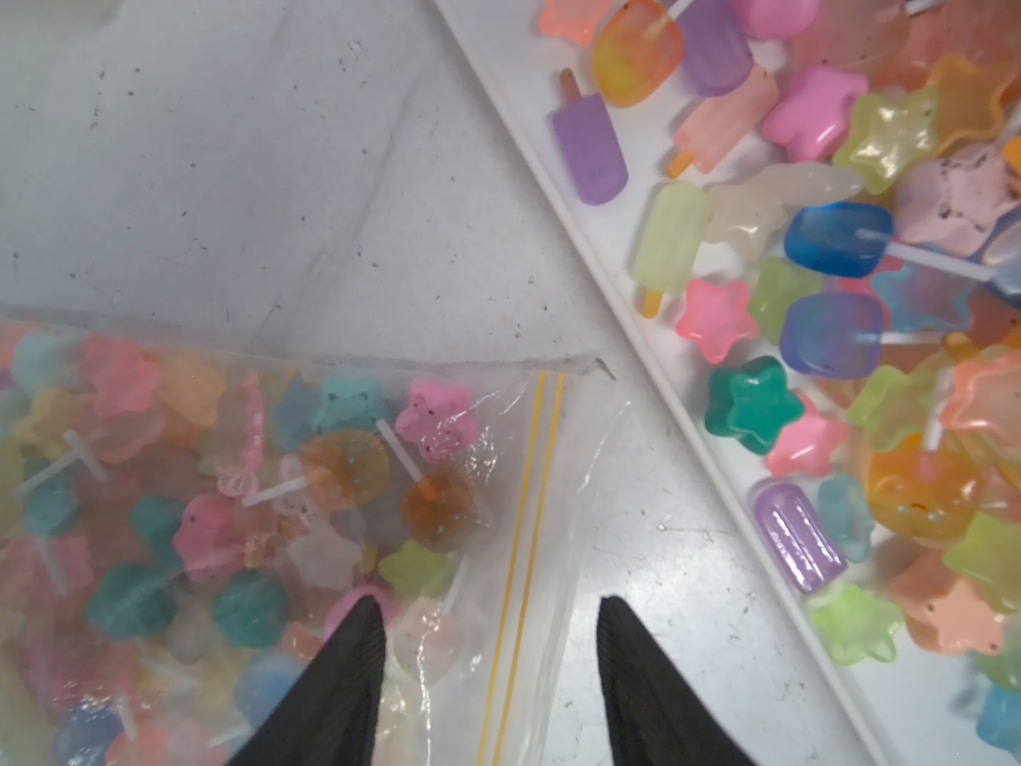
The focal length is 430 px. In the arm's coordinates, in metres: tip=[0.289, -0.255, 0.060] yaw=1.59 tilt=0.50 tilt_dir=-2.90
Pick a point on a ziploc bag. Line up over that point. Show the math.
Ziploc bag: at (189, 498)
Going straight down, the gripper lands at: (513, 552)
Offset right in the image: about -0.097 m
Offset up in the image: about 0.018 m
Image right, in the arm's axes = (cos(yaw), sin(yaw)) = (cos(1.59), sin(1.59)) = (-0.019, 1.000)
Image up, in the arm's axes = (-sin(yaw), cos(yaw)) = (-1.000, -0.019)
Move = offset right * image right + offset up * image up = -0.097 * (-0.019, 1.000) + 0.018 * (-1.000, -0.019) = (-0.016, -0.097) m
New position = tip + move = (0.289, -0.255) + (-0.016, -0.097) = (0.273, -0.352) m
Distance to move = sqrt((-0.016)^2 + (-0.097)^2) = 0.098 m
Lined up before the move (within 0.02 m)? 0.098 >= 0.02, so no
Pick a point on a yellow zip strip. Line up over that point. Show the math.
Yellow zip strip: at (503, 738)
Going straight down, the gripper lands at: (513, 552)
Offset right in the image: about -0.004 m
Offset up in the image: about -0.057 m
Image right, in the arm's axes = (cos(yaw), sin(yaw)) = (cos(1.59), sin(1.59)) = (-0.019, 1.000)
Image up, in the arm's axes = (-sin(yaw), cos(yaw)) = (-1.000, -0.019)
Move = offset right * image right + offset up * image up = -0.004 * (-0.019, 1.000) + (-0.057) * (-1.000, -0.019) = (0.057, -0.003) m
New position = tip + move = (0.289, -0.255) + (0.057, -0.003) = (0.346, -0.258) m
Distance to move = sqrt(0.057^2 + (-0.003)^2) = 0.057 m
Lined up before the move (within 0.02 m)? 0.057 >= 0.02, so no
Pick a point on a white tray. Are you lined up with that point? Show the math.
White tray: at (899, 698)
Going straight down, the gripper lands at: (513, 552)
Offset right in the image: about 0.109 m
Offset up in the image: about -0.034 m
Image right, in the arm's axes = (cos(yaw), sin(yaw)) = (cos(1.59), sin(1.59)) = (-0.019, 1.000)
Image up, in the arm's axes = (-sin(yaw), cos(yaw)) = (-1.000, -0.019)
Move = offset right * image right + offset up * image up = 0.109 * (-0.019, 1.000) + (-0.034) * (-1.000, -0.019) = (0.032, 0.110) m
New position = tip + move = (0.289, -0.255) + (0.032, 0.110) = (0.321, -0.145) m
Distance to move = sqrt(0.032^2 + 0.110^2) = 0.115 m
Lined up (within 0.02 m)? 0.115 >= 0.02, so no
